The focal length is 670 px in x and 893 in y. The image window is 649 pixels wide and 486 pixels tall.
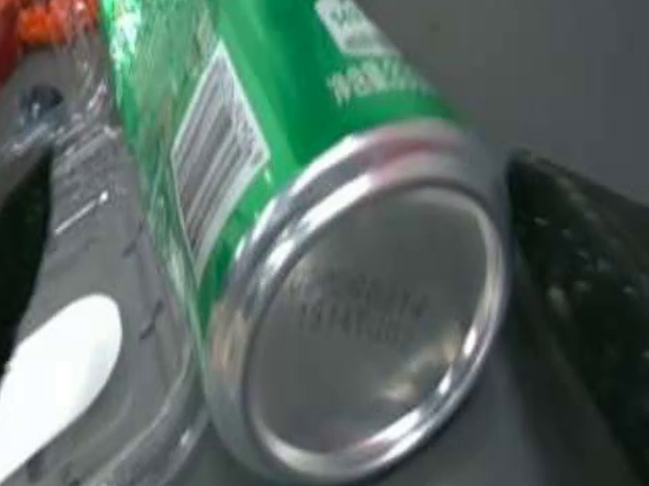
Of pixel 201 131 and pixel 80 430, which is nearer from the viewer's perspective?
pixel 201 131

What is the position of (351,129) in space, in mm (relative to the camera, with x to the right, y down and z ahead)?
(4, -14, 108)

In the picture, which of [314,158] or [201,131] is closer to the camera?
[314,158]

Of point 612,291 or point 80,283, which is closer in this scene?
point 612,291

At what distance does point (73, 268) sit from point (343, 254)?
0.11m

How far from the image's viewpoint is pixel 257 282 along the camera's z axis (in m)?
0.11

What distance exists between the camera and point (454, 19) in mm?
203

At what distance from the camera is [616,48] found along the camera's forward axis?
0.18 meters

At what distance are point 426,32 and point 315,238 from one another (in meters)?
0.11

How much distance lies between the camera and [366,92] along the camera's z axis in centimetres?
11.4

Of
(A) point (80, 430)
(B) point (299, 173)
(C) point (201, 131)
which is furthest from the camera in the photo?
(A) point (80, 430)

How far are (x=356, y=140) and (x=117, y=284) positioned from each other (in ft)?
0.32

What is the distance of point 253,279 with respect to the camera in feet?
0.35

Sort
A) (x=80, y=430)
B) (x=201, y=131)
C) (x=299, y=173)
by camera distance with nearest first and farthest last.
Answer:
1. (x=299, y=173)
2. (x=201, y=131)
3. (x=80, y=430)

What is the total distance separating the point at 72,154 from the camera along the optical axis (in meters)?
0.21

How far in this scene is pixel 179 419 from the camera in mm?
158

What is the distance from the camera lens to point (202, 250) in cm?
11.5

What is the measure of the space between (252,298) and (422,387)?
0.04 m

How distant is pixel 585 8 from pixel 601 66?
0.061 feet

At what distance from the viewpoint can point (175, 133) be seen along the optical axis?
0.449 feet

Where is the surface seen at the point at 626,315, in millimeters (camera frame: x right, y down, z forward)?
(43, 7, 105)

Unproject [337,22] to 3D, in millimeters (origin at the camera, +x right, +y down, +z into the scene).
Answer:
(2, -33, 131)
